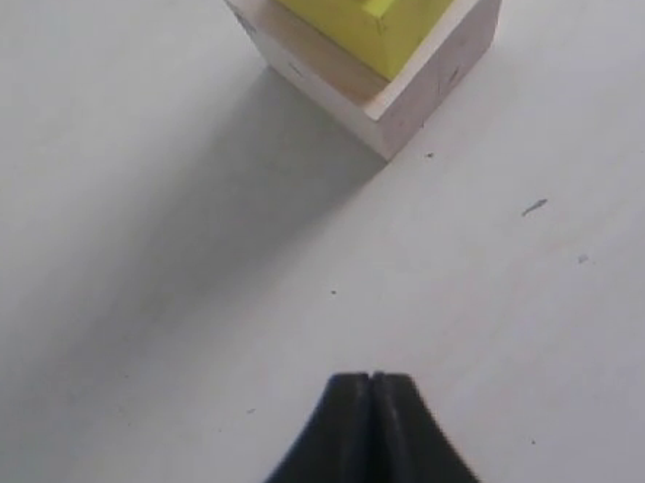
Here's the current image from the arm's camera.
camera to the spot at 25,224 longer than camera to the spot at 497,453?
yes
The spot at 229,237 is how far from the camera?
36 cm
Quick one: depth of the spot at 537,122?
34 cm
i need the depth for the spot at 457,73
33 cm
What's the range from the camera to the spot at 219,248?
36 cm
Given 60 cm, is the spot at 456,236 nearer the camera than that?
yes
